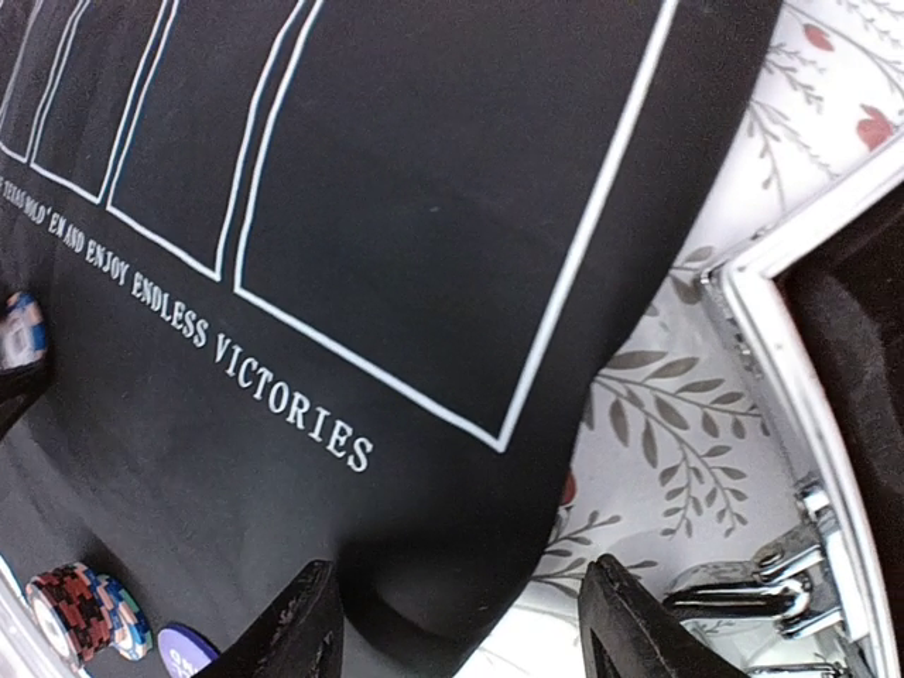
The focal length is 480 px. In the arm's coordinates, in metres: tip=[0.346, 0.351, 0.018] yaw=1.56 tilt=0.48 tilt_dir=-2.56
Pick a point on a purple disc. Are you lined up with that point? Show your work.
Purple disc: at (187, 653)
Where the gripper would land: (460, 583)
Gap right in the picture: about -0.103 m
Gap up in the picture: about -0.060 m
Picture right, in the arm's axes = (cos(yaw), sin(yaw)) = (cos(1.56), sin(1.56)) = (0.011, 1.000)
Picture up, in the arm's axes = (-sin(yaw), cos(yaw)) = (-1.000, 0.011)
Move = gap right * picture right + gap up * picture up = -0.103 * (0.011, 1.000) + (-0.060) * (-1.000, 0.011) = (0.059, -0.104) m
Goal = tip + move = (0.346, 0.351) + (0.059, -0.104) = (0.405, 0.247) m
Length of the move = sqrt(0.059^2 + (-0.104)^2) = 0.120 m
Lined up (within 0.02 m)? 0.120 >= 0.02, so no
